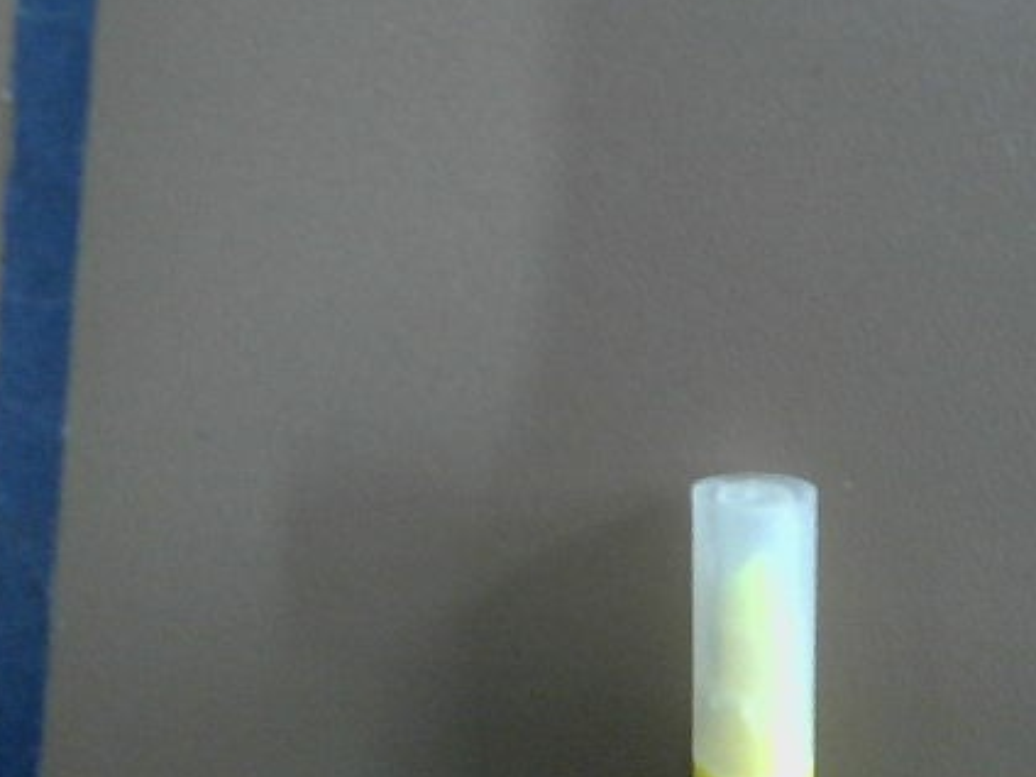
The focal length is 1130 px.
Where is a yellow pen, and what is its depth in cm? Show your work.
Location: (753, 519)
Endpoints: (695, 676), (814, 676)
Span in pixels = 814 - 695 = 119 px
Actual span ≈ 1.4 cm
Distance = focal length · actual span / span in pixels = 1130 · 1.4 / 119 = 13.3 cm
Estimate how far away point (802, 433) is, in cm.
15.0
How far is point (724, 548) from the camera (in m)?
0.13
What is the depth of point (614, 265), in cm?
14.8
